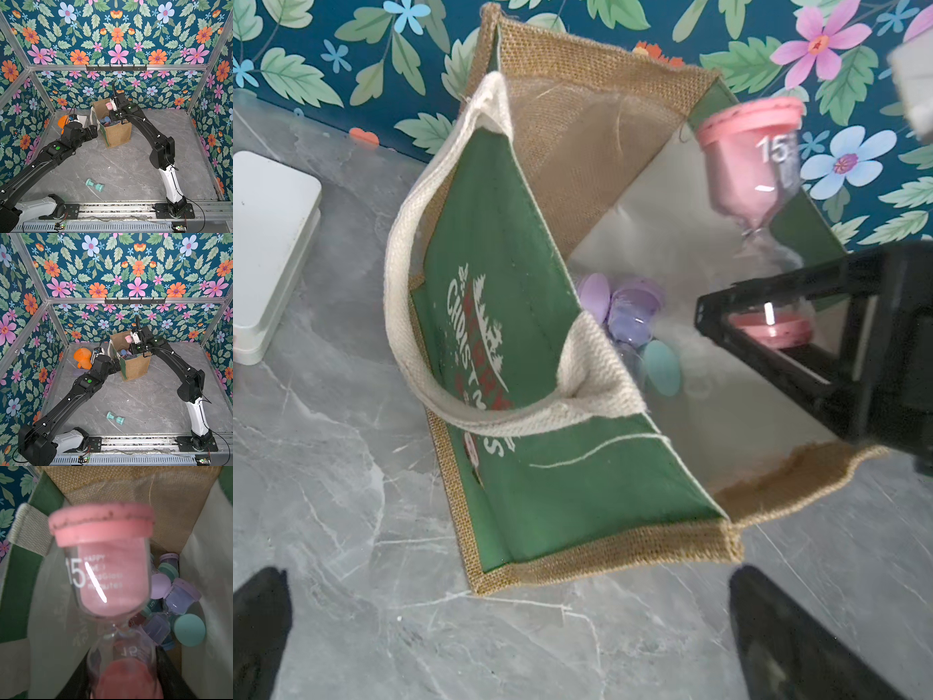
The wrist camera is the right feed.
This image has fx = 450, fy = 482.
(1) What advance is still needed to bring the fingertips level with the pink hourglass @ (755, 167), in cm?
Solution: 15.4 cm
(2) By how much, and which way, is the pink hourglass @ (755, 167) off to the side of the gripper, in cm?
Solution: right 10.9 cm
